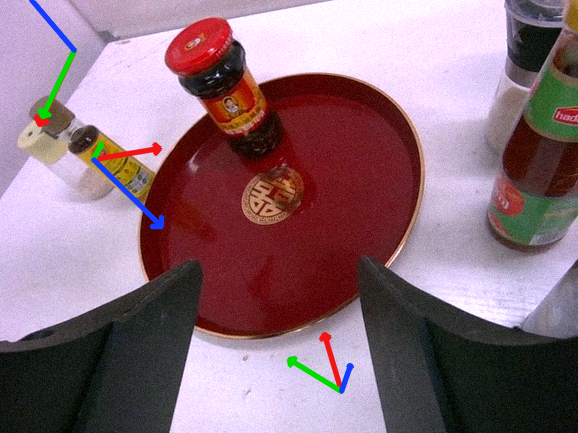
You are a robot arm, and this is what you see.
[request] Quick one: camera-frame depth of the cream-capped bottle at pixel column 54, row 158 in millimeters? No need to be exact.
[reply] roughly 419 mm
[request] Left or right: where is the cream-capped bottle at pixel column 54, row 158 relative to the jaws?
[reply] left
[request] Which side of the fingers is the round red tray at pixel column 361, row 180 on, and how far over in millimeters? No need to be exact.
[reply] right: 74 mm
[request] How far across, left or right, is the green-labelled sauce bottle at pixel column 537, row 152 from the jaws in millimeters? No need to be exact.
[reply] right: 132 mm
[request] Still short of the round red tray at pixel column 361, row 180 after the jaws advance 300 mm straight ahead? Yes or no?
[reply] no
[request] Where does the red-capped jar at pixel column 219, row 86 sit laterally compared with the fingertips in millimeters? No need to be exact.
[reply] left: 57 mm
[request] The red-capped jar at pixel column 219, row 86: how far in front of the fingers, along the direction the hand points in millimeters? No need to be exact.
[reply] roughly 213 mm
